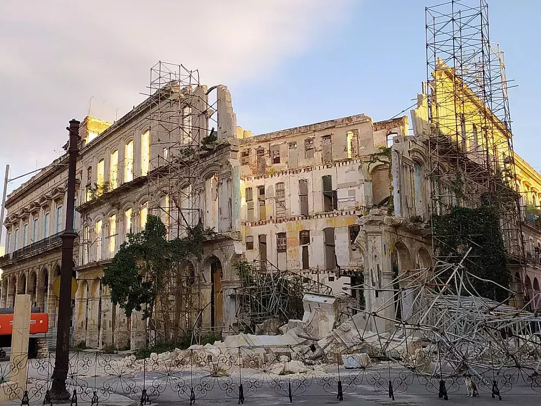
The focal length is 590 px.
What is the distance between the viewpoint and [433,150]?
1236 inches

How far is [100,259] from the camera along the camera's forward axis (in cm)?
3585

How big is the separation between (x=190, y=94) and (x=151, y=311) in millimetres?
11317

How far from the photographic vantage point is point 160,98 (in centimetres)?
3152

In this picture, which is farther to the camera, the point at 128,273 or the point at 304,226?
the point at 304,226

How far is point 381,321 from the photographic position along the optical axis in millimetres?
25456

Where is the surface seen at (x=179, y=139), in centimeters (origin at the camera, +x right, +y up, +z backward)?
(-483, 333, -3127)

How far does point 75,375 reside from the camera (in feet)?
55.3

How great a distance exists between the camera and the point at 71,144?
12920 millimetres

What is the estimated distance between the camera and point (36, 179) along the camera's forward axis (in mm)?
47239

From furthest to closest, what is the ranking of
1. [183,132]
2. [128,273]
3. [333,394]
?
[183,132] > [128,273] > [333,394]

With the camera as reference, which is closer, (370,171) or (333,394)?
(333,394)

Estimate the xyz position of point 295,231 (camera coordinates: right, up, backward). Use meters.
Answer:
(1.72, -1.97, -40.93)

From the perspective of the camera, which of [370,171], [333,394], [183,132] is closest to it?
[333,394]

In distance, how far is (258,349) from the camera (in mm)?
19268

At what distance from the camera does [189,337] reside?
88.0 feet

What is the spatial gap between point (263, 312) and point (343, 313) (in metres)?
3.55

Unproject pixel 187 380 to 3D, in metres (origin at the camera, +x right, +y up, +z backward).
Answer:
(-2.26, -4.85, -16.08)

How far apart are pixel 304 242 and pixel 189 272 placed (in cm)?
1356

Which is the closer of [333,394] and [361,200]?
[333,394]

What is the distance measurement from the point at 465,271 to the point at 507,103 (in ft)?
70.9

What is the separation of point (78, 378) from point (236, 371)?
4657 mm

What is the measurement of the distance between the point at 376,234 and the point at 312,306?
531cm
